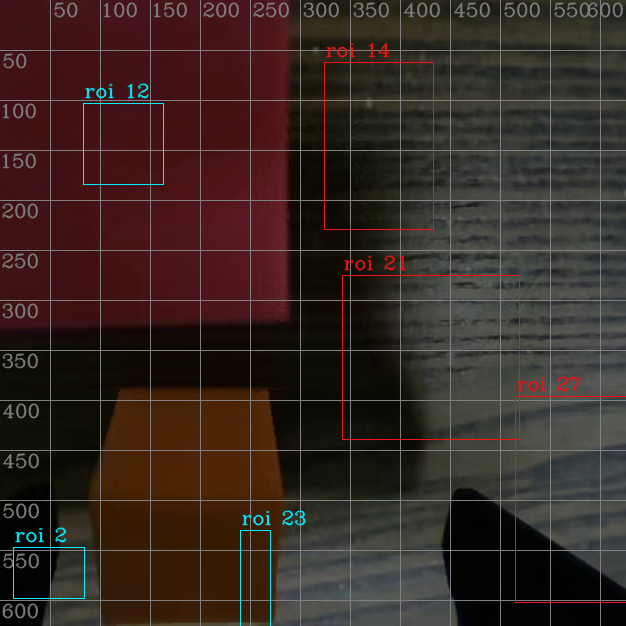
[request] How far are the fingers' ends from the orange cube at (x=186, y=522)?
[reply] 2.7 cm
